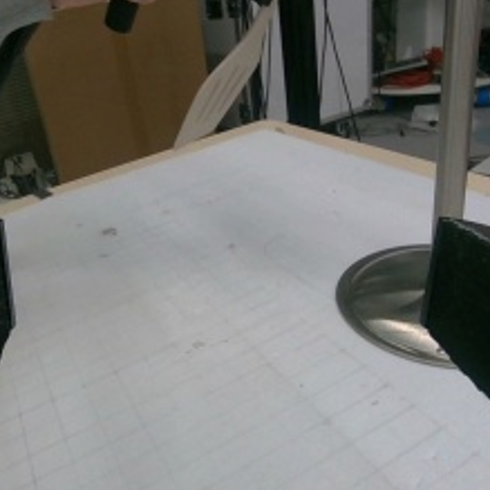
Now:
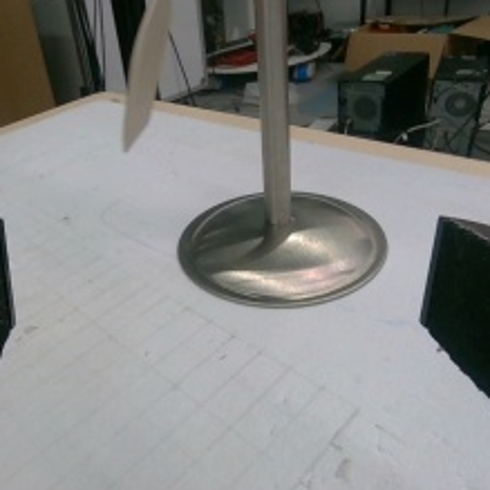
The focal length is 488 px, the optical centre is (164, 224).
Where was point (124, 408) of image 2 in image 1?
[279, 430]
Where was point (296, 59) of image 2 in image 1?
[479, 81]
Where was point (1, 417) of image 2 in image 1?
[173, 415]
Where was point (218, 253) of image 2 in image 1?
[376, 300]
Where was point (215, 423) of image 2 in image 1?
[364, 463]
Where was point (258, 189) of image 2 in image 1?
[424, 238]
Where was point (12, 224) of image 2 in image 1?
[182, 245]
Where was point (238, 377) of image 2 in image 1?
[389, 424]
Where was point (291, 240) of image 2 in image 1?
hidden
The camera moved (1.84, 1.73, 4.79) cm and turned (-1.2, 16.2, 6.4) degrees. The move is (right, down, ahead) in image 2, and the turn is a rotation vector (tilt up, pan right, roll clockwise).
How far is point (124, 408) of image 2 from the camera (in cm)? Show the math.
Same point in image 1: (279, 430)
Lens distortion: small
Corrected for the turn = (279, 430) rotated by (1.2, -16.2, -6.4) degrees = (160, 406)
Disparity in x = 160 - 124 = 36 px
Pixels from centre = 160 - 164 = -4 px
Depth = (focal length · move right - pixels from centre · move ahead) / disparity = (488 · 1.84 - (-4) · 4.79) / 36 = (897.92 - (-19.16)) / 36 = 917.08 / 36 = 25.5 cm
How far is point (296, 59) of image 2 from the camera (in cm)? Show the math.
Same point in image 1: (479, 81)
Lens distortion: small
Corrected for the turn = (479, 81) rotated by (1.2, -16.2, -6.4) degrees = (296, 64)
Disparity in y = 64 - 59 = 5 px, too small to triangulate
Depth ≈ 296.8 cm
